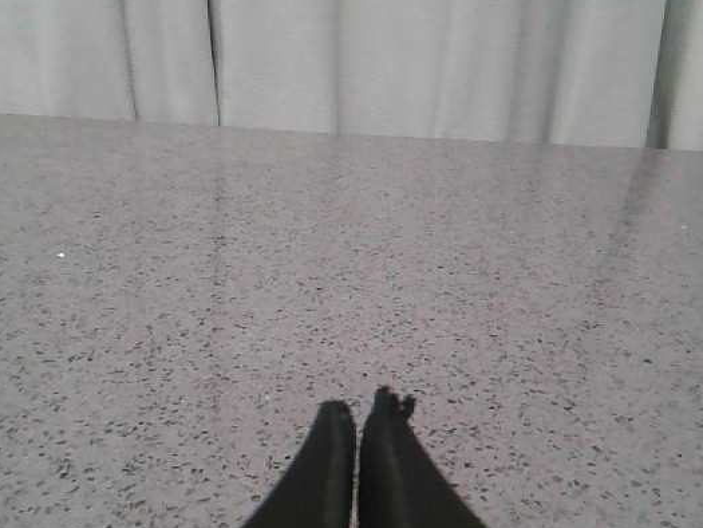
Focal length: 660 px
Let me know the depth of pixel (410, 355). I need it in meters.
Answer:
0.287 meters.
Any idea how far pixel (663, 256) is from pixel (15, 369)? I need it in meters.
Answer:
0.352 meters.
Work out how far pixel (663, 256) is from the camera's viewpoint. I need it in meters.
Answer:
0.401 meters.
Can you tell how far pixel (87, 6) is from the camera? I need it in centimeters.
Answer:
54.2 centimeters.
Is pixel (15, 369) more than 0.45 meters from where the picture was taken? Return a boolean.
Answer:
False
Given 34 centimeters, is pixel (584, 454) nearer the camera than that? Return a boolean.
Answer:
True
